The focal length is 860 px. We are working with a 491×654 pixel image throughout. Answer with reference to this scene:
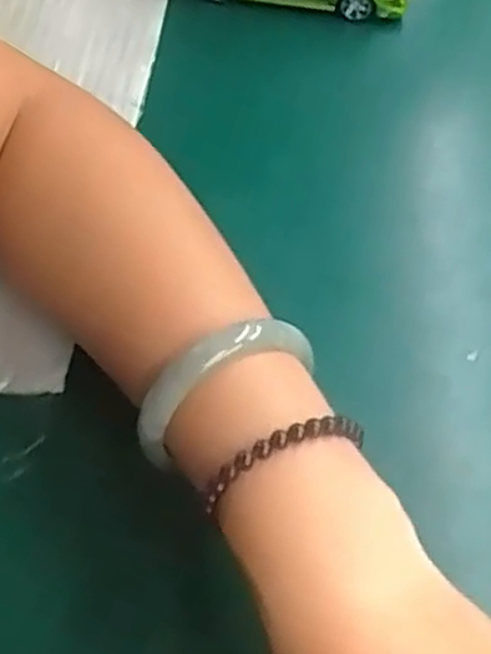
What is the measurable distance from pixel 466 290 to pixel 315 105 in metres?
0.136

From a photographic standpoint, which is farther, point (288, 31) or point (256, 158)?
point (288, 31)

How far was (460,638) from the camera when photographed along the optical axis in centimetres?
24.3

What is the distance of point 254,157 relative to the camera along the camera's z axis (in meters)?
0.416

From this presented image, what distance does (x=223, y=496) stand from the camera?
0.258 metres

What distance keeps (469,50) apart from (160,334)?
0.295m

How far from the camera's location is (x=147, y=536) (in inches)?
12.76

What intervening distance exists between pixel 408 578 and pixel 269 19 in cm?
31.9

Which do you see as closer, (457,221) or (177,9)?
(457,221)

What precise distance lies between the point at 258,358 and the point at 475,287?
13.8 centimetres

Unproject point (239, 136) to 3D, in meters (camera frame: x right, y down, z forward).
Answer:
(-0.003, -0.096, 0.427)

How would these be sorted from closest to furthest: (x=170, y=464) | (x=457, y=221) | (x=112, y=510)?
(x=170, y=464), (x=112, y=510), (x=457, y=221)

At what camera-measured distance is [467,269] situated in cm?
37.7

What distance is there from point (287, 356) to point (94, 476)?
97mm

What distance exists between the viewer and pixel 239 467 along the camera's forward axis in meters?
0.256

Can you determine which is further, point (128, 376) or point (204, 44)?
point (204, 44)

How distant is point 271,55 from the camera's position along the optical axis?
0.455 metres

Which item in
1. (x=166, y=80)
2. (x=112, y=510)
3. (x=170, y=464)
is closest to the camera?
(x=170, y=464)

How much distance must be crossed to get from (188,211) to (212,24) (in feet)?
0.621

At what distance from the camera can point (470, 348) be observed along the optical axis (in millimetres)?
364

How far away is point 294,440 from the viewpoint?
25.9cm

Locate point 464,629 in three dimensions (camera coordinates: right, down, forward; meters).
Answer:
(0.060, 0.082, 0.246)

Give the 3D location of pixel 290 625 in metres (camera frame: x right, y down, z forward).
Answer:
(0.012, 0.078, 0.238)
